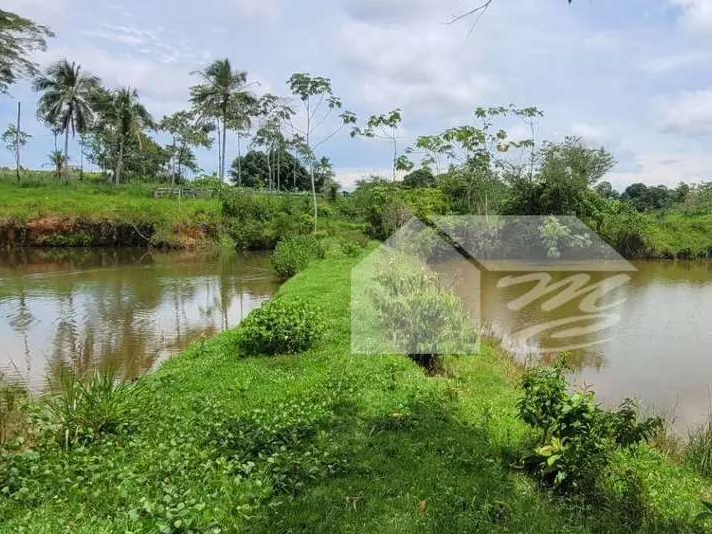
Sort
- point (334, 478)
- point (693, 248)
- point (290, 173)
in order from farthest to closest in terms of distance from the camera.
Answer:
point (290, 173)
point (693, 248)
point (334, 478)

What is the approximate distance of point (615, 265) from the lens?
832 inches

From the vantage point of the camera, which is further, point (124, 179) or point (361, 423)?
point (124, 179)

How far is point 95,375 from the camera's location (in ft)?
18.2

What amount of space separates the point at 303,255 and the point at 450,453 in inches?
505

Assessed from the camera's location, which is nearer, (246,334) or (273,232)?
(246,334)

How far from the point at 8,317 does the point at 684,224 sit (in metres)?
26.6

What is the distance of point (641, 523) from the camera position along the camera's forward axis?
318 centimetres

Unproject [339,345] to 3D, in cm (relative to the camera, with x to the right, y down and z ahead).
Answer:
(-14, 109, 782)

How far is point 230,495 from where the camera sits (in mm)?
3709

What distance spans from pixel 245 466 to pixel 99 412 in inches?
60.2

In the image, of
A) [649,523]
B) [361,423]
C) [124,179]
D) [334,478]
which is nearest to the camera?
[649,523]

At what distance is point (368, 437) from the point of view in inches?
183

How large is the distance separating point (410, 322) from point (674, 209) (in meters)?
31.0

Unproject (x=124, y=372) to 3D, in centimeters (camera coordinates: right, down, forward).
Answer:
(-290, 136, 784)

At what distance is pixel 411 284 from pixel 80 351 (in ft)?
16.5

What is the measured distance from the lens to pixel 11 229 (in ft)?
82.6

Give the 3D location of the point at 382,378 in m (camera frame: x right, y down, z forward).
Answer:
(0.36, 1.25, 6.18)

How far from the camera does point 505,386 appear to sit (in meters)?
6.35

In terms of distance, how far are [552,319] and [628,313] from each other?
210cm

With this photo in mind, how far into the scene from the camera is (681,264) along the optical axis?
21.6 m

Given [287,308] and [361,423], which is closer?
[361,423]

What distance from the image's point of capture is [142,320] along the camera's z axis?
11255 mm
